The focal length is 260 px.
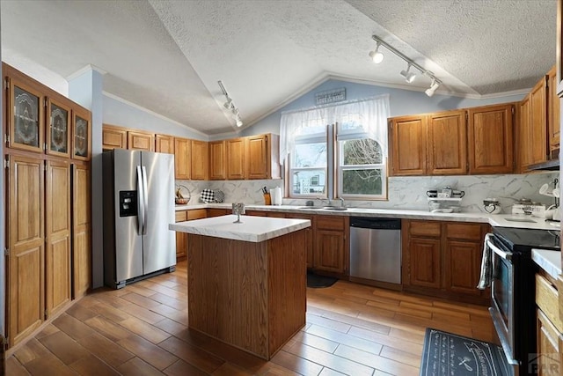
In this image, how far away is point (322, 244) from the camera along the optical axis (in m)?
3.62

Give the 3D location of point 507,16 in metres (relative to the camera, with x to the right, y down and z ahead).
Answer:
(1.70, -1.29, 1.99)

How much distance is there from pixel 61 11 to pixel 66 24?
0.18 metres

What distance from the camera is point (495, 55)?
8.04 feet

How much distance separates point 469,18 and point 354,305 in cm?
273

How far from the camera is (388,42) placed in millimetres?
2615

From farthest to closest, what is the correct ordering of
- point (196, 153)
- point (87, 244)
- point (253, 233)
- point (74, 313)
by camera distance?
point (196, 153) → point (87, 244) → point (74, 313) → point (253, 233)

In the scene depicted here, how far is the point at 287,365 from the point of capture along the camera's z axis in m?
1.83

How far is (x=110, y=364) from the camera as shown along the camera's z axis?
73.0 inches

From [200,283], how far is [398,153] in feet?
9.23

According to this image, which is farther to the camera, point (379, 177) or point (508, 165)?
point (379, 177)

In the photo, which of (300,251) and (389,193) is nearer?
(300,251)

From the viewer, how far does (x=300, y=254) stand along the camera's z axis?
236cm

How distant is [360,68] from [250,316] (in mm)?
3178

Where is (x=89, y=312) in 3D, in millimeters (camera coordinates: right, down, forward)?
(-1924, 1242, 2643)

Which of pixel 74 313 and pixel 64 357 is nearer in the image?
pixel 64 357

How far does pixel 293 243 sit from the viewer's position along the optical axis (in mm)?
2254

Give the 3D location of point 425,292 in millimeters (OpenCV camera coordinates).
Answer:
(1644, 1197, 3018)

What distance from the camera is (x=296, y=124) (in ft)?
14.5

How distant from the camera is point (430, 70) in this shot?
296 centimetres

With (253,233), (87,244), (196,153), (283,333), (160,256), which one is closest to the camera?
(253,233)

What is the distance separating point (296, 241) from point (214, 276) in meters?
0.74

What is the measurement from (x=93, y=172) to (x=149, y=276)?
5.08 feet
